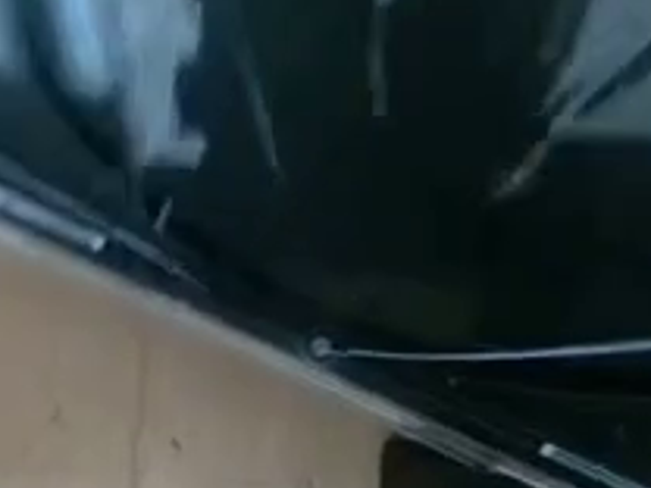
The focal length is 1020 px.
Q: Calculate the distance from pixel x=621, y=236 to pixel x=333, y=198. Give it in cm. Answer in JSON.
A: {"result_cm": 3}
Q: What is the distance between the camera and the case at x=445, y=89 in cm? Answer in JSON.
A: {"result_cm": 11}
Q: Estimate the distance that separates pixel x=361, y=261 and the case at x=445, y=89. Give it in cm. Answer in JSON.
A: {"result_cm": 2}
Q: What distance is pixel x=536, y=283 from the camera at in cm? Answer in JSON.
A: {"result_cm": 12}
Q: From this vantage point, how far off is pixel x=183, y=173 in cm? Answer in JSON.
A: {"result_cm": 11}
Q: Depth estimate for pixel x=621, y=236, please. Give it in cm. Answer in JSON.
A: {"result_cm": 11}
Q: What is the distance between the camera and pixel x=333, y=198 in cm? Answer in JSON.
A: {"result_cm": 11}
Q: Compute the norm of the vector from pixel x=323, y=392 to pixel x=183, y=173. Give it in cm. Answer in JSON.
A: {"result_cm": 3}
